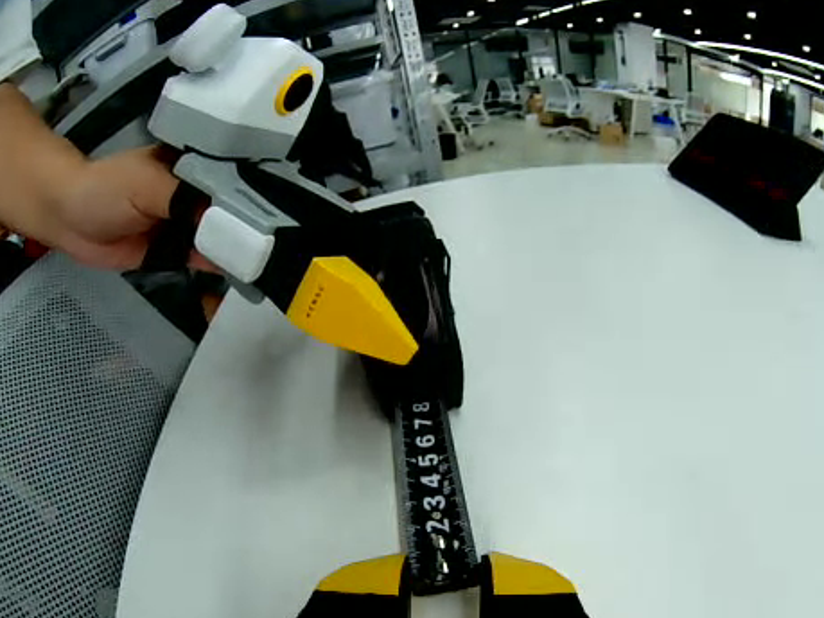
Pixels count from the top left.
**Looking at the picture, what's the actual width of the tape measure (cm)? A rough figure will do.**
2 cm

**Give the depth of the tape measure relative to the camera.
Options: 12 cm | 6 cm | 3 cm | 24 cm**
12 cm

